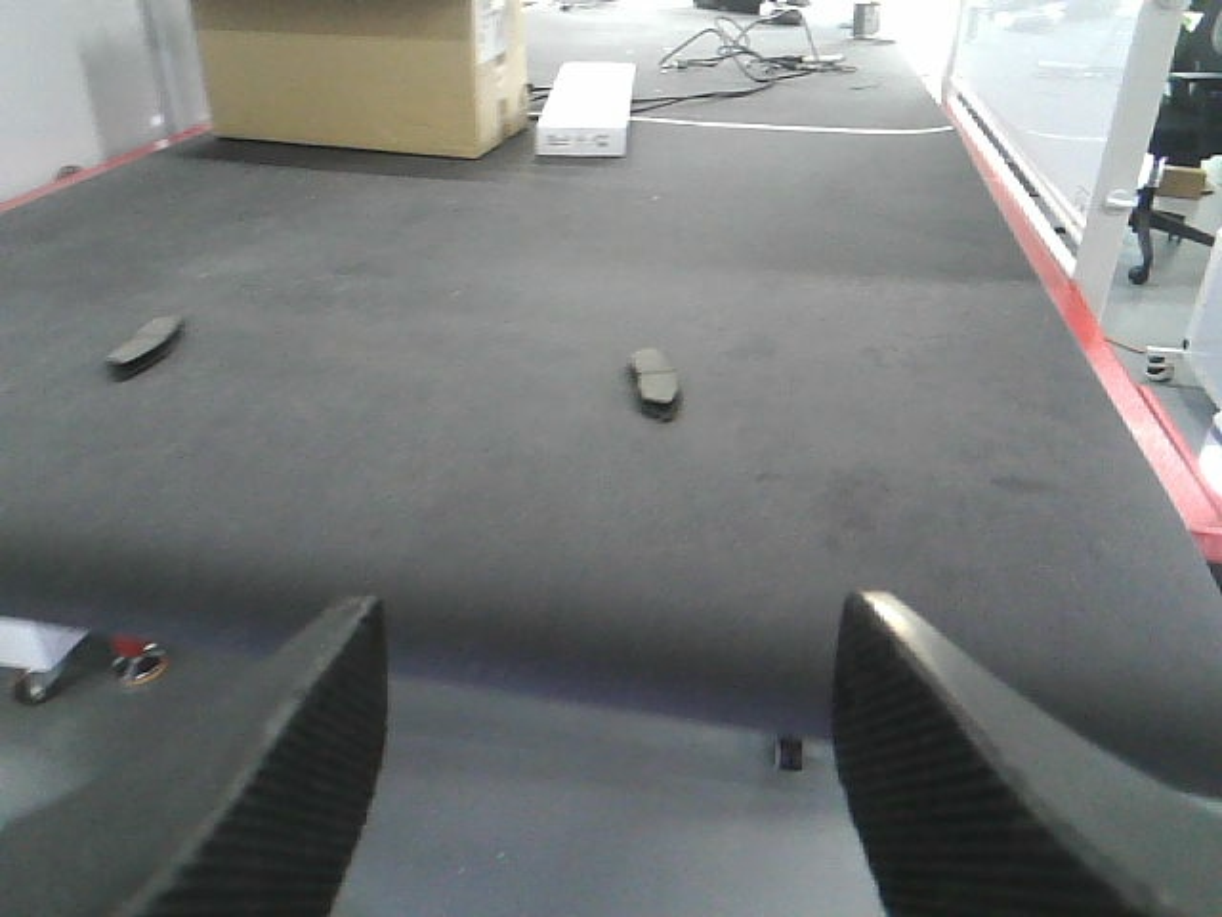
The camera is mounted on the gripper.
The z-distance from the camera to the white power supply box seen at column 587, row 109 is 1.555 m.
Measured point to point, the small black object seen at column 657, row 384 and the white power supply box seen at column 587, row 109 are 0.920 m apart.
